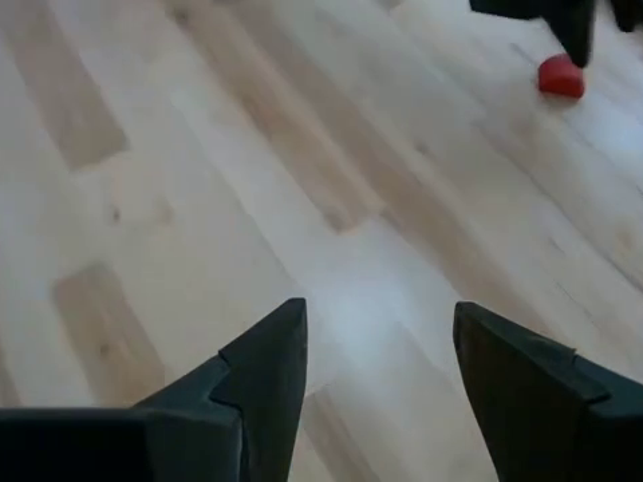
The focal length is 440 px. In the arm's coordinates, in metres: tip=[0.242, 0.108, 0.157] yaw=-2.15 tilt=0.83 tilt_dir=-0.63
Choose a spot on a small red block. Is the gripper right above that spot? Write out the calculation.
Small red block: pixel (560, 74)
Where the gripper would land: (346, 402)
Gap right in the image: about 0.185 m
Gap up in the image: about 0.268 m
Image right, in the arm's axes = (cos(yaw), sin(yaw)) = (cos(-2.15), sin(-2.15)) = (-0.547, -0.837)
Image up, in the arm's axes = (-sin(yaw), cos(yaw)) = (0.837, -0.547)
Move = gap right * image right + gap up * image up = 0.185 * (-0.547, -0.837) + 0.268 * (0.837, -0.547) = (0.123, -0.301) m
Target = tip + move = (0.242, 0.108) + (0.123, -0.301) = (0.365, -0.193) m
Length of the move = sqrt(0.123^2 + (-0.301)^2) = 0.325 m
Lined up (within 0.02 m)? 0.325 >= 0.02, so no
